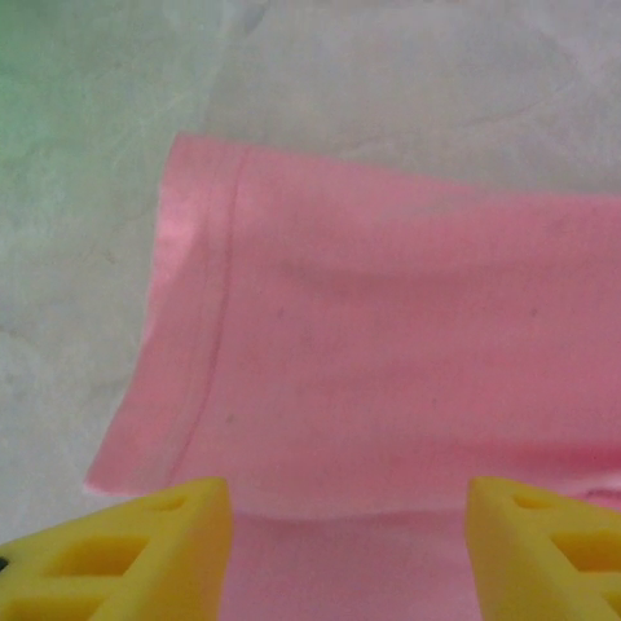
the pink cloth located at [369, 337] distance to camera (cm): 15.4
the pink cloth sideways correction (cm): right 0.7
